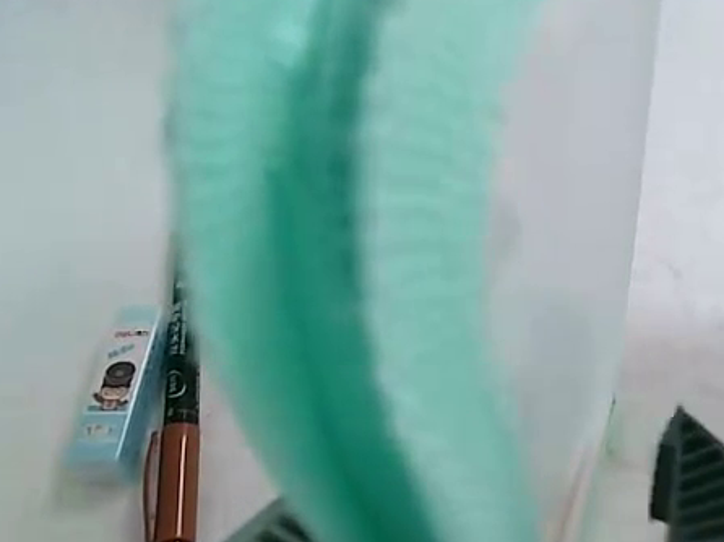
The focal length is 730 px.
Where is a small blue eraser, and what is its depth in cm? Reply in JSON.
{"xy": [120, 396], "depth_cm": 24.4}
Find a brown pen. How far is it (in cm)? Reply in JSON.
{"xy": [171, 523], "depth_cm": 22.4}
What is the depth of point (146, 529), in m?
0.226
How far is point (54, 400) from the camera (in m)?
0.258
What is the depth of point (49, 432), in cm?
25.1
